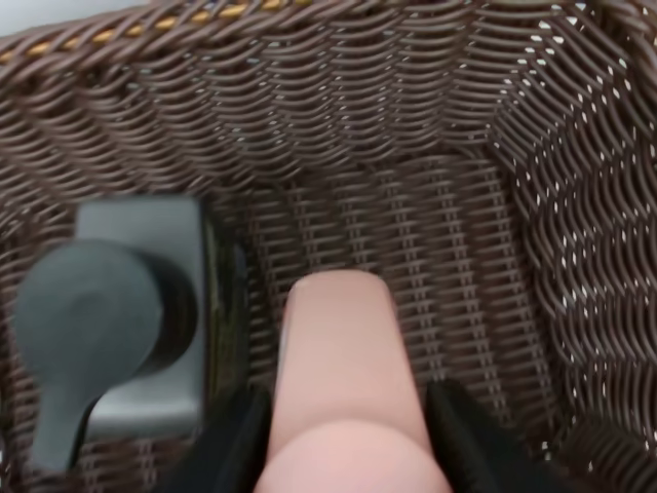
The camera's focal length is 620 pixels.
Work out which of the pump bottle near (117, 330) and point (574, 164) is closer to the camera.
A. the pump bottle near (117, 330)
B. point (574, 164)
A
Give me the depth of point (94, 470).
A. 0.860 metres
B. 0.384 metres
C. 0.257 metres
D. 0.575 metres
C
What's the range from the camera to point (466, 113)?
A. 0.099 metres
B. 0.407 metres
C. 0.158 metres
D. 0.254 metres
D
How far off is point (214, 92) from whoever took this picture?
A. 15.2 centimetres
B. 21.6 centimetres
B
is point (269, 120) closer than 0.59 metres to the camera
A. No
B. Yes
B
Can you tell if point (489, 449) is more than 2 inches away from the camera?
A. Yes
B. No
A
